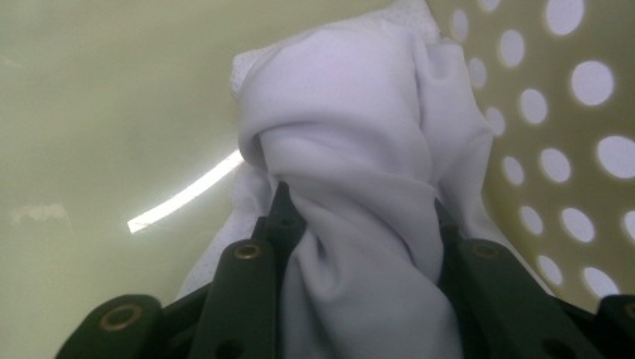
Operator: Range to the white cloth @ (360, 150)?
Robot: 8.4 cm
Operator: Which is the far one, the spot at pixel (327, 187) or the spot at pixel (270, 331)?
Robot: The spot at pixel (327, 187)
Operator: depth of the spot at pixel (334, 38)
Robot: 9.0 cm
